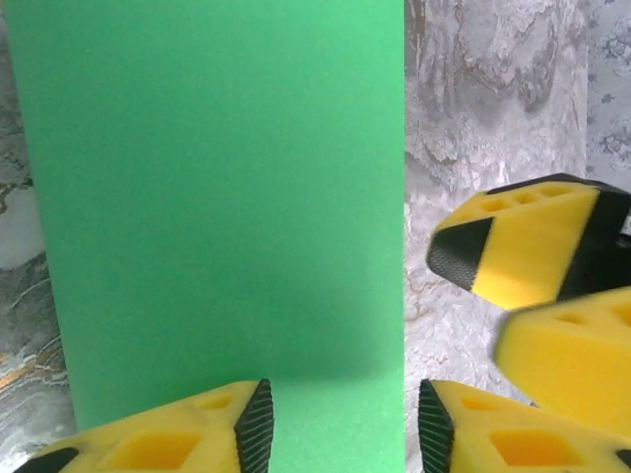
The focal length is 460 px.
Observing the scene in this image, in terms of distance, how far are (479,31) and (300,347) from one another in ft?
0.861

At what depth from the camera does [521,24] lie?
33.7 centimetres

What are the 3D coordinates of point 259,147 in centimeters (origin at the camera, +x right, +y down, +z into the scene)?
(-1.1, -1.8, 9.3)

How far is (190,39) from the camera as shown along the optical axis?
8.6 centimetres

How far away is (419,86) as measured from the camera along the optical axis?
235mm

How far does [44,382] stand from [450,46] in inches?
9.81

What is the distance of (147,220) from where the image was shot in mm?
92

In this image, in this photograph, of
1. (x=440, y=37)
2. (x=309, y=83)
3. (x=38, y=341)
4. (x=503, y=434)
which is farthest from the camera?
(x=440, y=37)

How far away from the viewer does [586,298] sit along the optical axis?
0.104 m

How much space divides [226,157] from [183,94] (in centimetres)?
1.4

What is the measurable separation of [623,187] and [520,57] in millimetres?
329

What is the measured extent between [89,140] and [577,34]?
1.730ft

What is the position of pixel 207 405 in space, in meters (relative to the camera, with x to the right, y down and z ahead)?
(-0.018, 0.029, 0.078)

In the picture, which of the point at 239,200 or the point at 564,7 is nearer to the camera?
the point at 239,200

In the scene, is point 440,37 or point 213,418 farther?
point 440,37

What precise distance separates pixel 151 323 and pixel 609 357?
0.096 m

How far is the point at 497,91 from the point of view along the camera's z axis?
31.1cm

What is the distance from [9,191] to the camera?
0.106 metres

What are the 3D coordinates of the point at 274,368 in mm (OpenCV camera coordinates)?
(-9, 30, 103)

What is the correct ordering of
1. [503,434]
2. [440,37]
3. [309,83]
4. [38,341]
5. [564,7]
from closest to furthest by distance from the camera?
[503,434], [309,83], [38,341], [440,37], [564,7]

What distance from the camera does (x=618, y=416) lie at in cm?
9.2

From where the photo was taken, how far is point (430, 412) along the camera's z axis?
81 millimetres

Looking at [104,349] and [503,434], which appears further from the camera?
[104,349]
